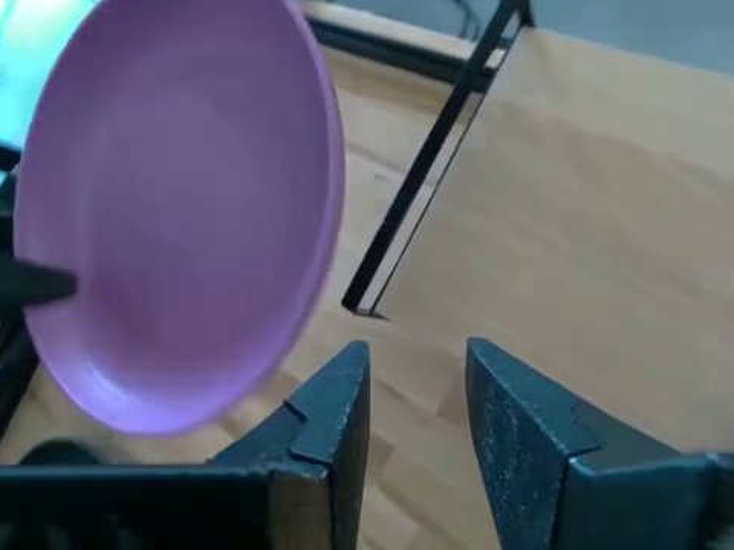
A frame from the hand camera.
I'd like the distance from the camera to the spot at (303, 219). Give it in cm. Digits only.
19.3

Tell me the distance between the camera and the spot at (158, 28). Give it in cm. Digits only.
23.5

ok so the spot at (231, 436) and the spot at (61, 161), which one is further away from the camera in this shot
spot at (231, 436)

Between the spot at (431, 333) and the spot at (40, 283), which is at greater depth?
spot at (431, 333)

